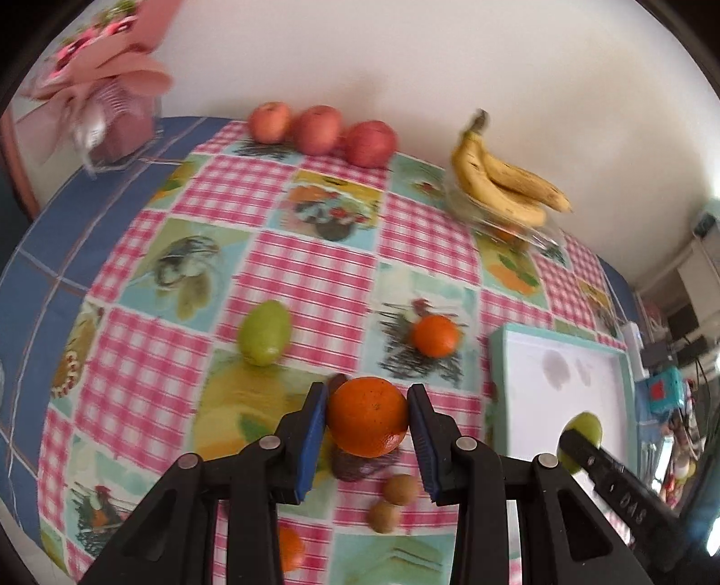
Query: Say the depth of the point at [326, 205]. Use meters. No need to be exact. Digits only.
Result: 0.31
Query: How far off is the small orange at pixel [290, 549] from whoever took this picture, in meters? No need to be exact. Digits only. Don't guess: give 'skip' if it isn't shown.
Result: 0.12
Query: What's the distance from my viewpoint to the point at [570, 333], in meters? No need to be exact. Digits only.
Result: 0.30
